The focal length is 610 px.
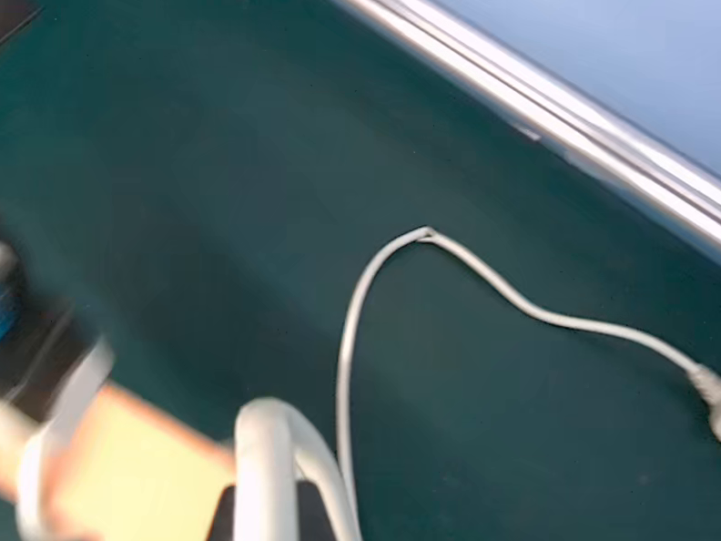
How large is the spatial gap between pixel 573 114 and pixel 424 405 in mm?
251

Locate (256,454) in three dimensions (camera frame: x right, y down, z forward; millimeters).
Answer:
(-15, 24, 89)

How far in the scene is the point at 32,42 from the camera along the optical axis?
573 mm

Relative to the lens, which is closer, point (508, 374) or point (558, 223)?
point (508, 374)

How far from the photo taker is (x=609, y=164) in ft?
1.74

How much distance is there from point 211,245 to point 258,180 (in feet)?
0.25

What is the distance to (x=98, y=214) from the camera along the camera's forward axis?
0.51m

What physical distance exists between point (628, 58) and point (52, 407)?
1.668 ft

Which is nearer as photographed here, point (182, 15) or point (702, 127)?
point (702, 127)

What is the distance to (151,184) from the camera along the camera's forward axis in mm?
528

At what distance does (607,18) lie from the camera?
51.4cm

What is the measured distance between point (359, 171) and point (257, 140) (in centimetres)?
10.0

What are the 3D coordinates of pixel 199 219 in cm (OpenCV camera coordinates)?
(-14.3, -4.3, 52.1)

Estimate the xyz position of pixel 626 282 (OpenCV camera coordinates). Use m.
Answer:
(0.218, 0.005, 0.568)

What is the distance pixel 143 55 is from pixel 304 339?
12.89 inches

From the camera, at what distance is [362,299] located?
0.52 meters

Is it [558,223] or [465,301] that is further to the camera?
[558,223]

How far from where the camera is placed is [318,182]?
56.0cm

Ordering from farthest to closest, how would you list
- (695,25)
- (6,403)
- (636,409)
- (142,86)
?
(142,86) > (636,409) > (695,25) > (6,403)

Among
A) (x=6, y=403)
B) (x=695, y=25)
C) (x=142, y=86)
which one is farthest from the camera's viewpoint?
(x=142, y=86)

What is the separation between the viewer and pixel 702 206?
0.52m

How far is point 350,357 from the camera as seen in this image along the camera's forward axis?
19.48 inches

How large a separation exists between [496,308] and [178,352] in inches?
10.24
